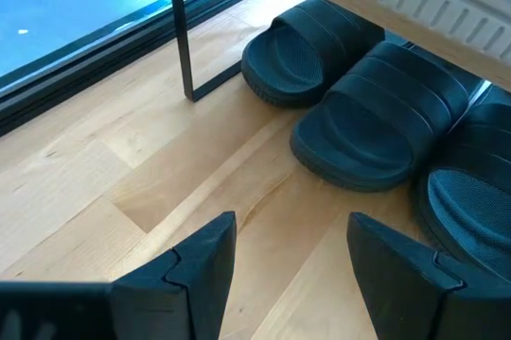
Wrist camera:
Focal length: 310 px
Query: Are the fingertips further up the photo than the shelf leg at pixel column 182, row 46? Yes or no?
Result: no
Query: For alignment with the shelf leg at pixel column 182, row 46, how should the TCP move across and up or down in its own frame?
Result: 2.7 in to the left, 2.6 in up
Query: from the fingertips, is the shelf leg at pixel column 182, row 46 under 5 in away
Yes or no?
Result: no
